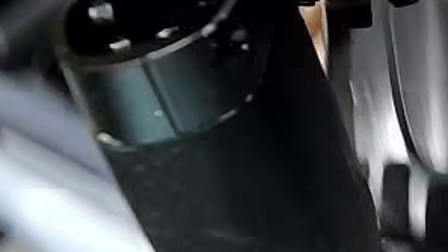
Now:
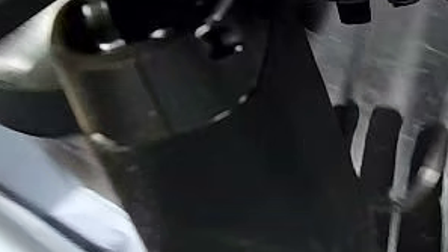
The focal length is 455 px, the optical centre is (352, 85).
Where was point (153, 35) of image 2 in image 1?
on the gripper
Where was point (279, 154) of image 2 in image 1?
on the gripper
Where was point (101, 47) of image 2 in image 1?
on the gripper
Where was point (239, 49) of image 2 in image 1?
on the gripper
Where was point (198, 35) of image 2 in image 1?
on the gripper
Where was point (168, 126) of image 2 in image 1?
on the gripper
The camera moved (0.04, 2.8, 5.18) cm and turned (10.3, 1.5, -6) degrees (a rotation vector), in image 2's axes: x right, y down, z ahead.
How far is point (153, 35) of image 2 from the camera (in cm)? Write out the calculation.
Same point in image 1: it moves with the camera, so can't triangulate
Estimated depth ≈ 5.7 cm
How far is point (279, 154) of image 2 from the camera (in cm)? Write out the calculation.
Same point in image 1: it moves with the camera, so can't triangulate
Estimated depth ≈ 6.5 cm
